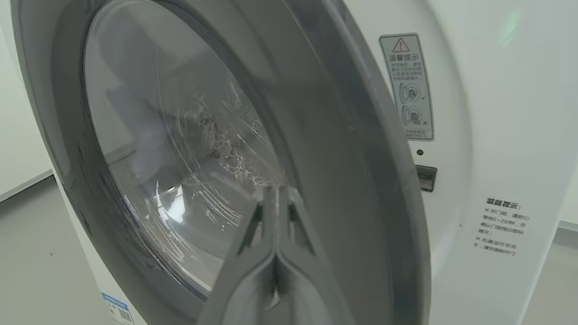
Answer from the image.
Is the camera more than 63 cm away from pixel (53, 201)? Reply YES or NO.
YES
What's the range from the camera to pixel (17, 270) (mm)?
880
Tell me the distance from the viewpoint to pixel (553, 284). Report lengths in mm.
772
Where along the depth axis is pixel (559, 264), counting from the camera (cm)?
82.2
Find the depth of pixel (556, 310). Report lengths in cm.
71.3
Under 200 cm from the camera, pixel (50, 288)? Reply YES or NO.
YES
